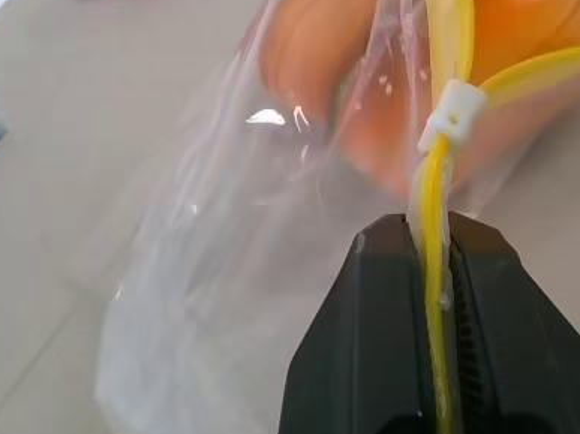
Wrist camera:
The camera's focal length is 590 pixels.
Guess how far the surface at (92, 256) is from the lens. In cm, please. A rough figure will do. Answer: 25 centimetres, roughly.
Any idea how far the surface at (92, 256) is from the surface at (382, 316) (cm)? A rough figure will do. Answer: Around 20 centimetres.
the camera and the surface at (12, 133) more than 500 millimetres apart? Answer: no
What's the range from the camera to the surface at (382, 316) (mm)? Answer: Its depth is about 67 millimetres.
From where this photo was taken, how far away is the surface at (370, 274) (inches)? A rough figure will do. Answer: Somewhere near 3 inches.
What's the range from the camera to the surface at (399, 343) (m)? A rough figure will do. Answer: Somewhere near 0.06 metres.
